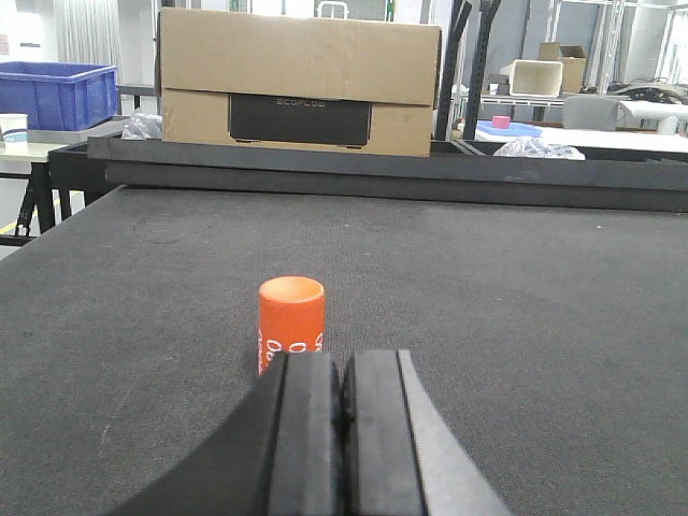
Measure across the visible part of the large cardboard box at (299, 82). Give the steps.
Actual size ≈ 45.3 cm
Edge pixels: (157, 74), (437, 91)
Size in the image = √((437 − 157)² + (91 − 74)²) = 281 px
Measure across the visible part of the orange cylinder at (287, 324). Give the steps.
Actual size ≈ 4.7 cm
Edge pixels: (258, 324), (325, 324)
Size in the image = 325 − 258 = 67 px
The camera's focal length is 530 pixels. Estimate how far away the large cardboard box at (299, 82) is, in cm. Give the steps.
Depth = focal length × actual size / size in the image = 530 × 45.3 / 281 = 85.4 cm
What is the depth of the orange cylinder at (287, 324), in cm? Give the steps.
Depth = focal length × actual size / size in the image = 530 × 4.7 / 67 = 37.2 cm
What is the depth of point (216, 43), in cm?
84.0
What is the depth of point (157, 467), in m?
0.31
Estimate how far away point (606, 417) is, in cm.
37.1
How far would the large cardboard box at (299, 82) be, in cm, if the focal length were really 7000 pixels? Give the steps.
Depth = focal length × actual size / size in the image = 7000 × 45.3 / 281 = 1128.5 cm
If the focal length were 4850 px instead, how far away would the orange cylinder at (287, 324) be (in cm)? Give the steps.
Depth = focal length × actual size / size in the image = 4850 × 4.7 / 67 = 340.2 cm
